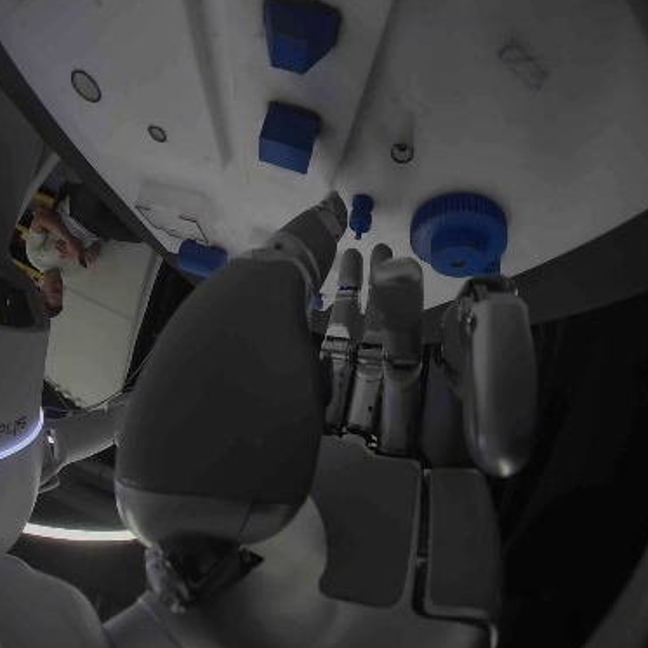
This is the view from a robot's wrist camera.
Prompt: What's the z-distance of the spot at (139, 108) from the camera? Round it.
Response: About 3 in

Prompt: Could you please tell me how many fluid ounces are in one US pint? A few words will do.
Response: 16 fluid ounces

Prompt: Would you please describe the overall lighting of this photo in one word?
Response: Dim

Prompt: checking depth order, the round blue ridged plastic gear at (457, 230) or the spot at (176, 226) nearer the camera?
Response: The round blue ridged plastic gear at (457, 230)

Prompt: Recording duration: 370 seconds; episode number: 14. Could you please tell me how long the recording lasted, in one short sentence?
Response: The recording lasted 370 seconds.

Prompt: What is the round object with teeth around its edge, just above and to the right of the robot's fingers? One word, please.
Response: Gear

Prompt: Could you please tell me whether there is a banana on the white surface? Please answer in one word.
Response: No

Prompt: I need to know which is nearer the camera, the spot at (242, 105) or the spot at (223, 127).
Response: The spot at (242, 105)

